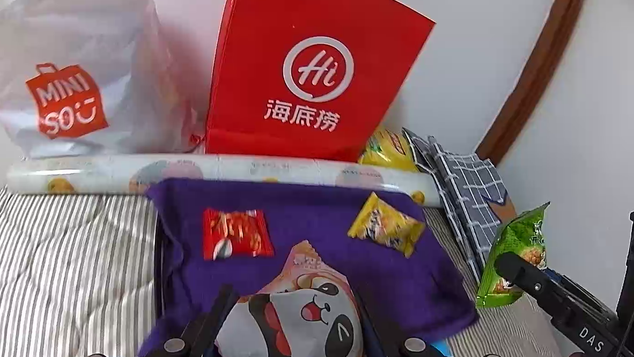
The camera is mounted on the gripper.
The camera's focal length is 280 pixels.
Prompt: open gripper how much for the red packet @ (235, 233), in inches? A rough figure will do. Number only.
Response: 2

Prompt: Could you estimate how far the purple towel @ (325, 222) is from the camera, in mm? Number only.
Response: 341

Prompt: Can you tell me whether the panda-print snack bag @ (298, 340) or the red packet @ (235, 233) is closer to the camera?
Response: panda-print snack bag

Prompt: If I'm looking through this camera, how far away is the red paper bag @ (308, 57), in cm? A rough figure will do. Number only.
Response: 28

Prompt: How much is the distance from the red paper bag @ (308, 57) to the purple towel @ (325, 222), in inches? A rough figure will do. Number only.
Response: 8

